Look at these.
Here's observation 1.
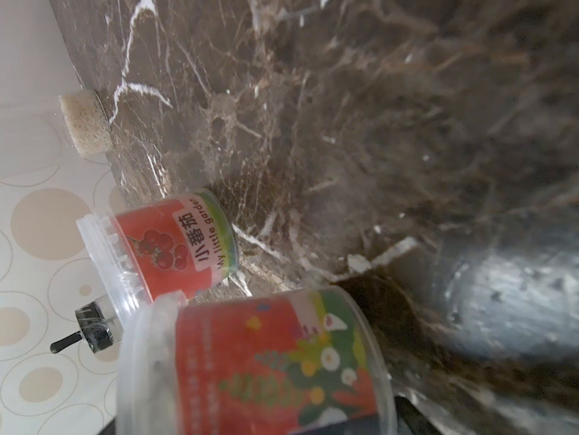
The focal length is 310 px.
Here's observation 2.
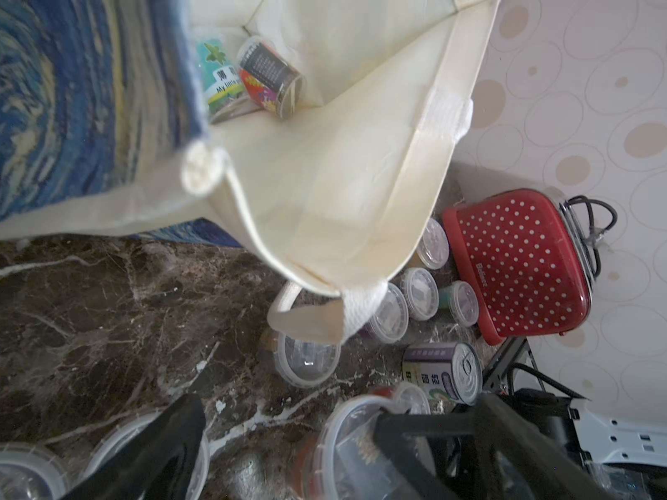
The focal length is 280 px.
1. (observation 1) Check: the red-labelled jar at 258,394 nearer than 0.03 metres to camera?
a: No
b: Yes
a
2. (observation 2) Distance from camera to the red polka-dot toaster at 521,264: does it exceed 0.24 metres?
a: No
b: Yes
b
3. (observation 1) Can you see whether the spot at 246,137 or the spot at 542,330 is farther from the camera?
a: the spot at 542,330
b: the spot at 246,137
b
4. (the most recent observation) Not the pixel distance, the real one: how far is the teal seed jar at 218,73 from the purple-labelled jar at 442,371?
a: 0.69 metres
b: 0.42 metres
b
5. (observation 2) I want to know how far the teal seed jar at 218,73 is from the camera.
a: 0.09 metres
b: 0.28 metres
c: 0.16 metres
b
